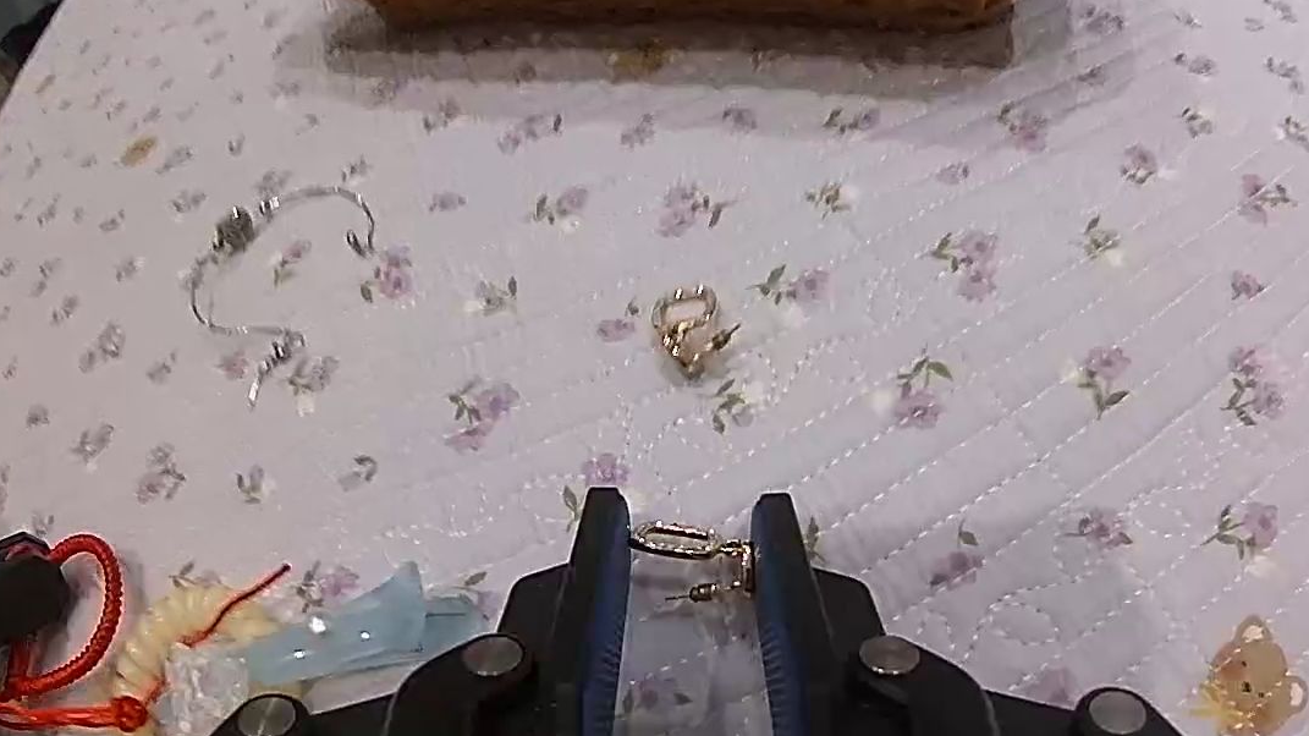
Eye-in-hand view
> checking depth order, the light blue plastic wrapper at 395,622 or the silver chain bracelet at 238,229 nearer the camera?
light blue plastic wrapper
